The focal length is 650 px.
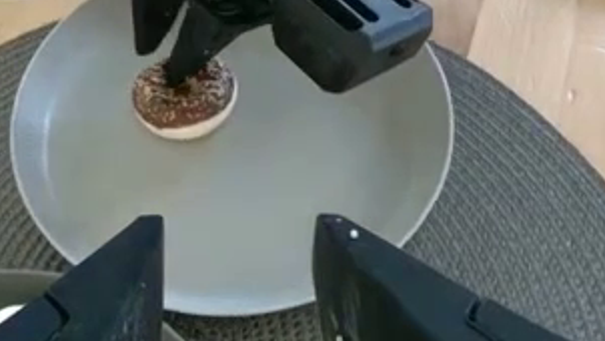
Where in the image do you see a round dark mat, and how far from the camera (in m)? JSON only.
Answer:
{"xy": [579, 249], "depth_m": 0.289}

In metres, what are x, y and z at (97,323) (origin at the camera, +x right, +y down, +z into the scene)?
(-0.021, 0.016, 0.066)

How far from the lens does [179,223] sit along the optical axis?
0.907 feet

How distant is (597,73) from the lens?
0.340 metres

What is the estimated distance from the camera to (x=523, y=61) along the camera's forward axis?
1.121 ft

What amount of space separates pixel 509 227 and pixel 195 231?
0.132 m

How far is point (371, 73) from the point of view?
0.211 meters

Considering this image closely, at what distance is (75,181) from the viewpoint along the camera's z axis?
282mm

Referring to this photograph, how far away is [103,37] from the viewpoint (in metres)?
0.321

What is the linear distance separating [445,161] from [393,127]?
0.034 meters

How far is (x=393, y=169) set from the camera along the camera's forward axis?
0.295 m

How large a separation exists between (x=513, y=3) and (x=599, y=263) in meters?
0.147

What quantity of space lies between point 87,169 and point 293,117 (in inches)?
3.91

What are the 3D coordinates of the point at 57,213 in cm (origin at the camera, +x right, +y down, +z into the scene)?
(-10.6, 1.9, 26.8)

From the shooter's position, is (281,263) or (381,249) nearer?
(381,249)

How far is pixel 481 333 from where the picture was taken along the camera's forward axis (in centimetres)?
7.1

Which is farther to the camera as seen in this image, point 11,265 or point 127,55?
point 127,55

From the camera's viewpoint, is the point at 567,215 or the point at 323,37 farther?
the point at 567,215
